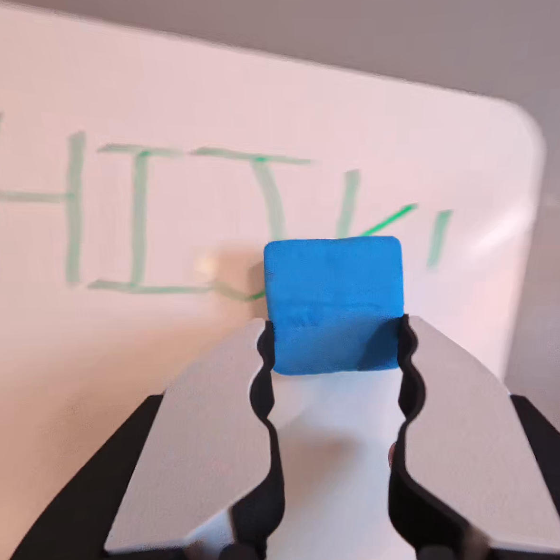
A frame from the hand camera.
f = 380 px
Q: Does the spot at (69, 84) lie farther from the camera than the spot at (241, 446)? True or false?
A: True
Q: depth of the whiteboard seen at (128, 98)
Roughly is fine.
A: Around 18 cm
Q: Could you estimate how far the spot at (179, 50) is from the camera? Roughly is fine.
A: Around 18 cm
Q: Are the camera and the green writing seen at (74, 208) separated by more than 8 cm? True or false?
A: True
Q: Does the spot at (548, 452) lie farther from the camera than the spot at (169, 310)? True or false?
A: False
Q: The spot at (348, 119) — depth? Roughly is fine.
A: Around 17 cm
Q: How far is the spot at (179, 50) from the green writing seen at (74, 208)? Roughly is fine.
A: Around 8 cm
